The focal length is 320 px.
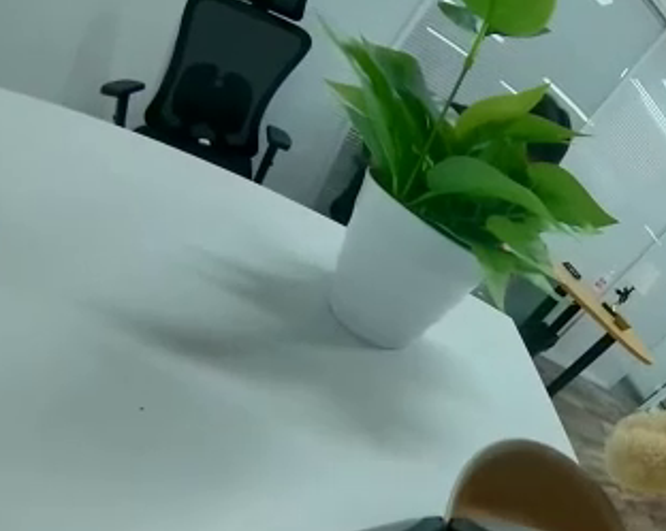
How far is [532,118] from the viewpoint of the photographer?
16.5 centimetres

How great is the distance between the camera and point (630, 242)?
1668 mm

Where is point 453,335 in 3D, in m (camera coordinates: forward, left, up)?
(0.283, -0.111, -0.064)

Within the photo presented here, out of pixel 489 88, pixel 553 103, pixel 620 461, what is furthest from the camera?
pixel 489 88

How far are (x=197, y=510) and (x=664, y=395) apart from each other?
4.098m

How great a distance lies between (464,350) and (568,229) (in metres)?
0.152

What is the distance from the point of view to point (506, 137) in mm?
185

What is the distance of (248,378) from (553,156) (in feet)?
3.395

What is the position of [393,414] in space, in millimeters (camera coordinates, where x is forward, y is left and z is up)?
(175, -33, -88)

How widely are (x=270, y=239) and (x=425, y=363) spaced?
164 millimetres

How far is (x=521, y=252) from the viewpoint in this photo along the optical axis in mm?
151

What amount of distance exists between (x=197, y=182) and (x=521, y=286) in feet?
7.076

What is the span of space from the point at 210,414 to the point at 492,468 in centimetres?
12.8

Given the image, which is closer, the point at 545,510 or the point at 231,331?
the point at 545,510

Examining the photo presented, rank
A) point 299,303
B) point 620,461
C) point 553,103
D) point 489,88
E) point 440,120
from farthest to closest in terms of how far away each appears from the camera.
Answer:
point 489,88
point 553,103
point 299,303
point 440,120
point 620,461

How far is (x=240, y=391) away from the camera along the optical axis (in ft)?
0.504

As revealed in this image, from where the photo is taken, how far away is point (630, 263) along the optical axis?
5.653ft

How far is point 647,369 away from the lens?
6.655ft

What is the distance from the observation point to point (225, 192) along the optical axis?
12.85 inches

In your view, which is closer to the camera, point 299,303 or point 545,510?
point 545,510

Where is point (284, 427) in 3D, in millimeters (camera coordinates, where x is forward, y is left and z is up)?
(144, 26, -75)

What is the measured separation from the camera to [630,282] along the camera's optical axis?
1.355 meters

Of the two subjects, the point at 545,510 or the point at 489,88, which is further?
the point at 489,88
